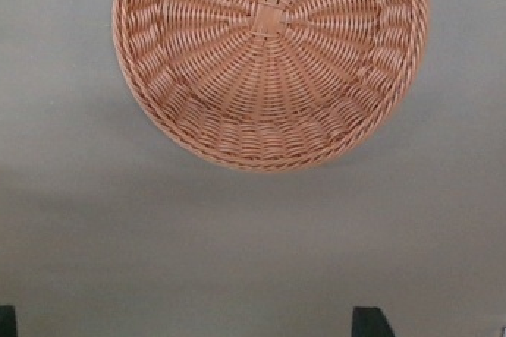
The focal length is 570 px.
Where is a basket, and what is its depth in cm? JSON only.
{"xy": [272, 15], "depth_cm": 57.2}
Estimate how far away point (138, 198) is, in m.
0.64
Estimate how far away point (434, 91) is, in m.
0.60
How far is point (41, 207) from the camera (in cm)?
64.1
